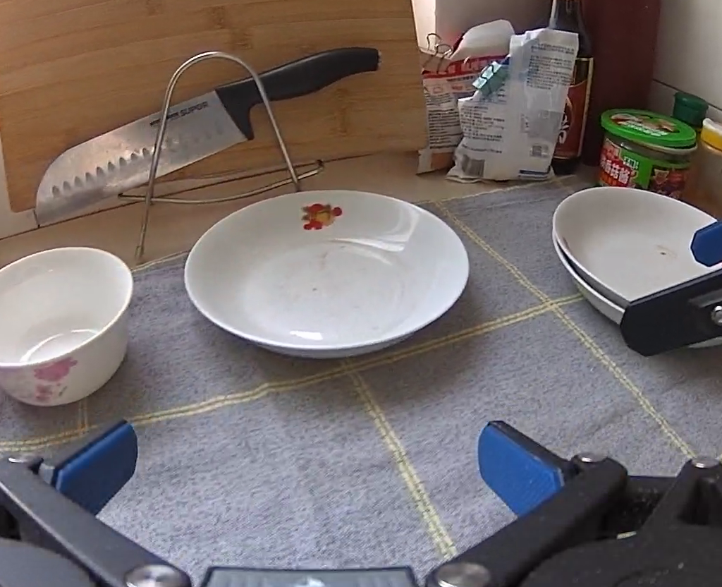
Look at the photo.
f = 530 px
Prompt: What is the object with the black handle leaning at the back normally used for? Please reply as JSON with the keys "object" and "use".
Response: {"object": "kitchen knife", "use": "cutting and slicing food"}

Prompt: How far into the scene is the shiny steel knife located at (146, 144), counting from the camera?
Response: Around 36.5 cm.

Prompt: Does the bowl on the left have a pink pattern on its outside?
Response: Yes, there is a pink floral pattern on the outside of the bowl.

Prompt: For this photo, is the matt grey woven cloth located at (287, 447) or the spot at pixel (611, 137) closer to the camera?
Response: The matt grey woven cloth located at (287, 447), by the look of it.

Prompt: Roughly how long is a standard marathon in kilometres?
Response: About 42 kilometres

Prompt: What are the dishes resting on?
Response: A grey cloth with yellow stripes

